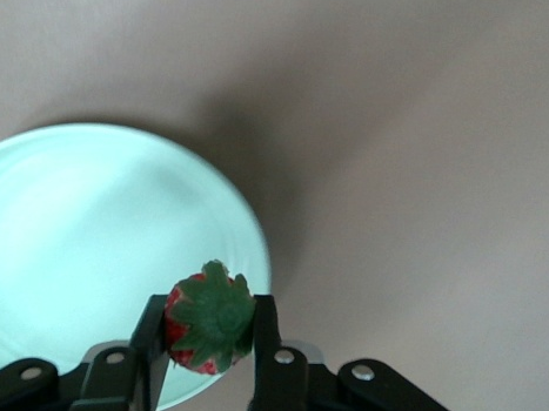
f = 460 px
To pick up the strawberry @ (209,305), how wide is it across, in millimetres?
I'd estimate 27 mm.

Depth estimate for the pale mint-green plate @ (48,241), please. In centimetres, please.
The depth is 26.9 cm.

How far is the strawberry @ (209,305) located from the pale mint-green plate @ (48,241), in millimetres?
166 mm

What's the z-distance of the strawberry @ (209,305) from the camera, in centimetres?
The depth is 13.9 cm.

